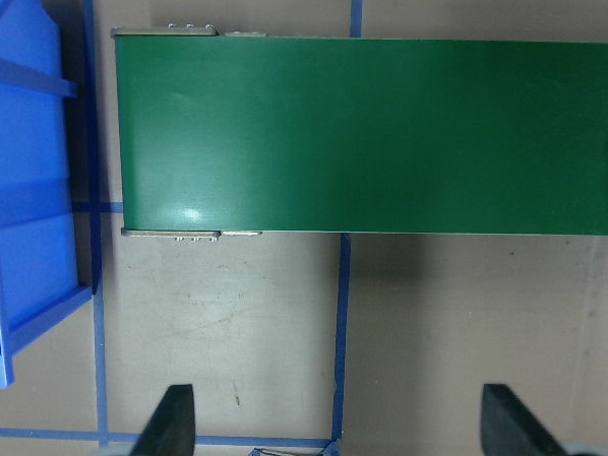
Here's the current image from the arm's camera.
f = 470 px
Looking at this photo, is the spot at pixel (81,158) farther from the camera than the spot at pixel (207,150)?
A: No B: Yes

B

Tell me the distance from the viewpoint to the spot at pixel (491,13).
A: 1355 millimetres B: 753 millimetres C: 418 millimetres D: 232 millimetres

C

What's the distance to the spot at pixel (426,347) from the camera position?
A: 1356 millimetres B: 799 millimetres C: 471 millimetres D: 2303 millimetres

C

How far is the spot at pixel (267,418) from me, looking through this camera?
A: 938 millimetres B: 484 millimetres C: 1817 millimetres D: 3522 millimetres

B

